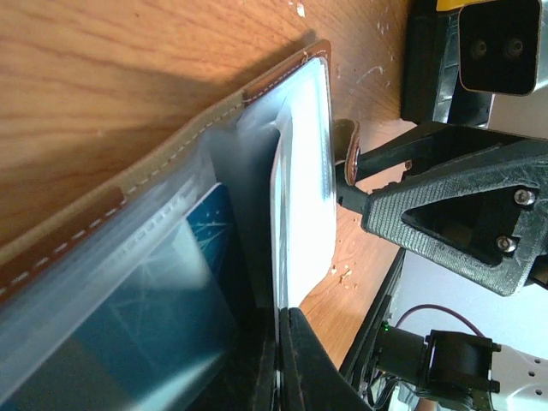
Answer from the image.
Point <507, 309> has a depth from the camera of 677 millimeters.
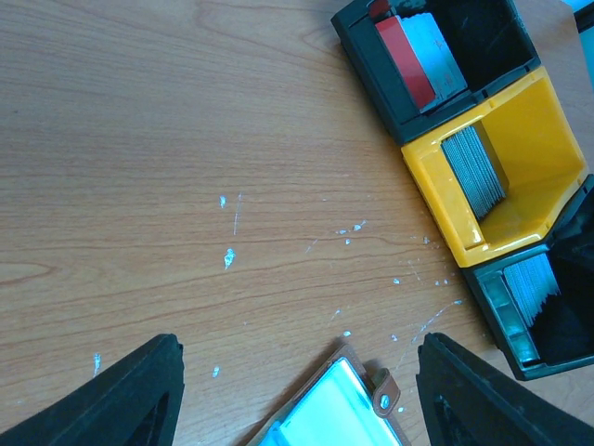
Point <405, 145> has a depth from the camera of 307 millimeters.
